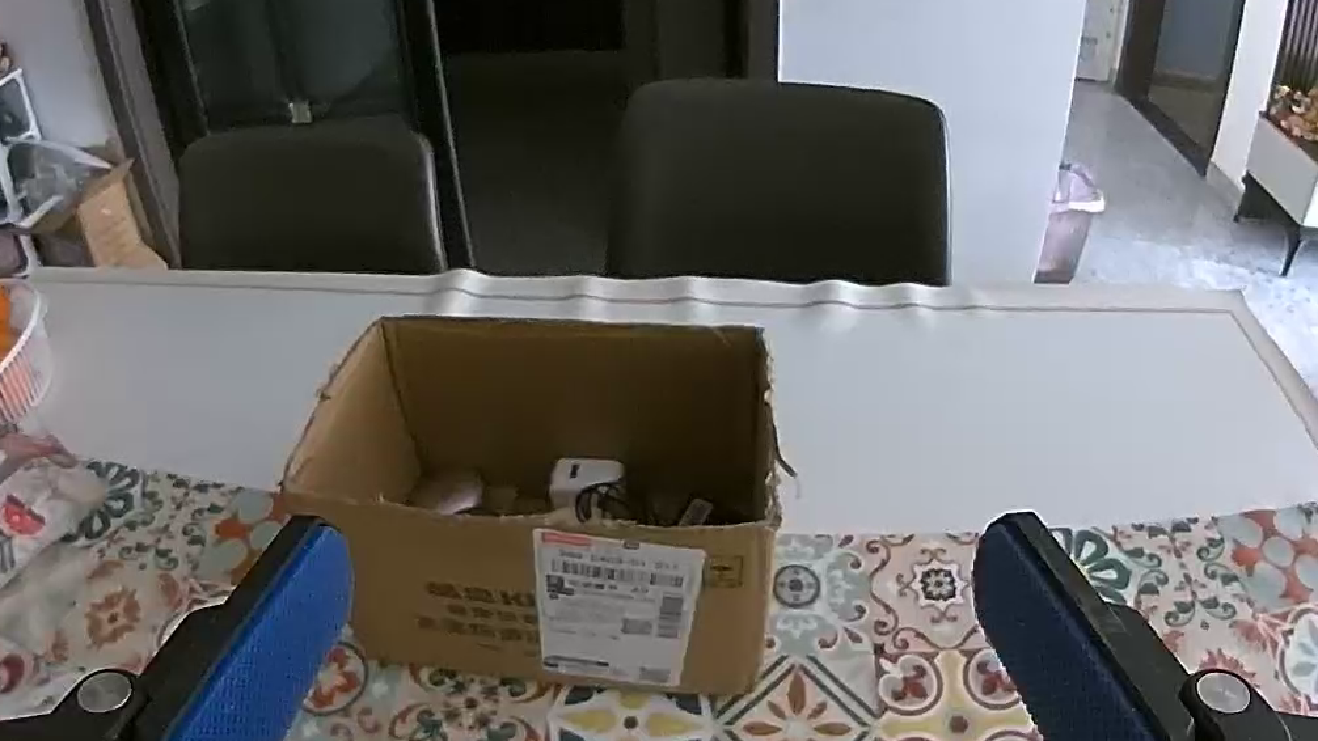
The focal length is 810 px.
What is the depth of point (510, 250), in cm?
223.7
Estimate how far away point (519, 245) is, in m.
2.266
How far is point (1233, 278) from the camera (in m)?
2.002
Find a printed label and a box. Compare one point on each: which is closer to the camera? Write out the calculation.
Printed label: pixel (617, 604), depth: about 36.4 cm
Box: pixel (493, 397), depth: about 49.2 cm
Depths: 36.4 < 49.2
Closer to the camera: printed label
